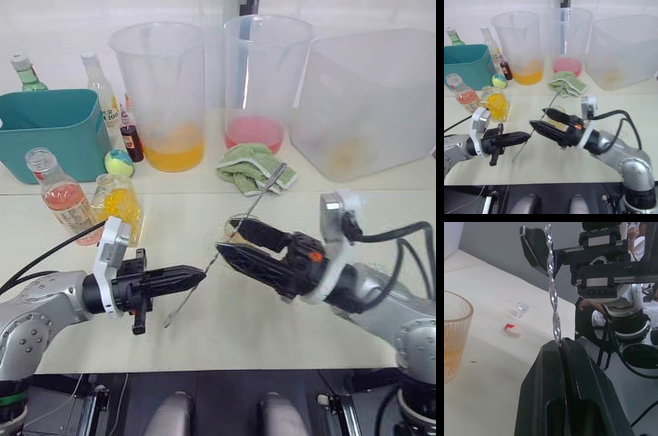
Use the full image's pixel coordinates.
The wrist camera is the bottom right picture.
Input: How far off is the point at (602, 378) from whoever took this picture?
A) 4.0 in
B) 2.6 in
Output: B
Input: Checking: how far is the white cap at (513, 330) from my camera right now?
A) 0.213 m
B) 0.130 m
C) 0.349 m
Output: C
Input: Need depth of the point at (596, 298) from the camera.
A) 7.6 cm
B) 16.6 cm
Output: B
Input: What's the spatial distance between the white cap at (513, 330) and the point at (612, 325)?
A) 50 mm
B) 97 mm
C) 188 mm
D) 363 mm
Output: C
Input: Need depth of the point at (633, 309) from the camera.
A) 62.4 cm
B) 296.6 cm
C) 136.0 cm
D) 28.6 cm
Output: D
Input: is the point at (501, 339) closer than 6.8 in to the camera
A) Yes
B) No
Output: B
